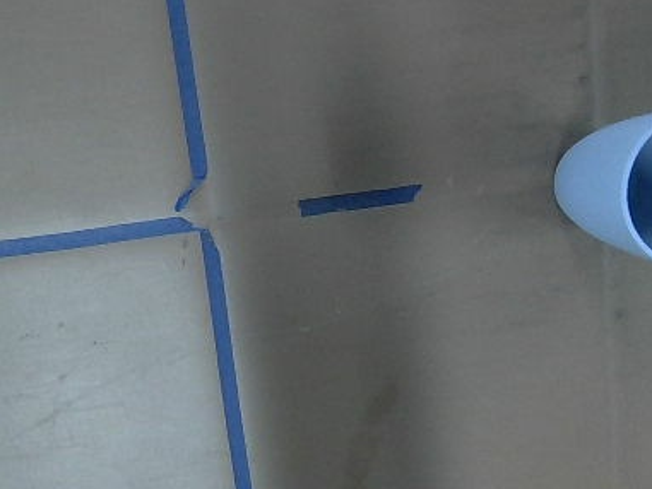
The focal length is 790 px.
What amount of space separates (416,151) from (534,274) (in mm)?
106

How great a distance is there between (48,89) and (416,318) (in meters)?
0.258

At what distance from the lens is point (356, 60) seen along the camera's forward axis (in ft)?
1.532

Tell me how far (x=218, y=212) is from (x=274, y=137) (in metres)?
0.055

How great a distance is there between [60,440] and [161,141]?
0.194 metres

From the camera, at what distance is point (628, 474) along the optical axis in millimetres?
522

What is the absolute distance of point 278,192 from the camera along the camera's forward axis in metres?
0.471

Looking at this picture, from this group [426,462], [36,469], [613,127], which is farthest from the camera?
[426,462]

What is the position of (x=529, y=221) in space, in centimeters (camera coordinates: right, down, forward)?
(12.2, -1.4, 49.2)

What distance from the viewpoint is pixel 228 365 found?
1.576 feet

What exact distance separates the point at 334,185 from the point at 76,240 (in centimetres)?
15.7

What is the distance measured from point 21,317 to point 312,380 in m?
0.181

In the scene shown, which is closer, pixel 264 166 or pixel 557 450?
pixel 264 166

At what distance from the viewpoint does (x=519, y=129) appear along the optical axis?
1.589 ft

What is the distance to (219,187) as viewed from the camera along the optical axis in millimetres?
466

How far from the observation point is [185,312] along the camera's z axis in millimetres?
473

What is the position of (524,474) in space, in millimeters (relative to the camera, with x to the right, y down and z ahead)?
(126, 147, 513)

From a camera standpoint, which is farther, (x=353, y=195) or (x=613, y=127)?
(x=353, y=195)

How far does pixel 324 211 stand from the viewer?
476mm

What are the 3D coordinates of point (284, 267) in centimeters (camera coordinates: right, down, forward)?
(-2.5, 1.4, 47.7)

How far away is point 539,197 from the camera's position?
1.612 feet

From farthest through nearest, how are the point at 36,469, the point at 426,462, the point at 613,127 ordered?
the point at 426,462 > the point at 36,469 > the point at 613,127

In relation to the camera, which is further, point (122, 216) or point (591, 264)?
point (591, 264)
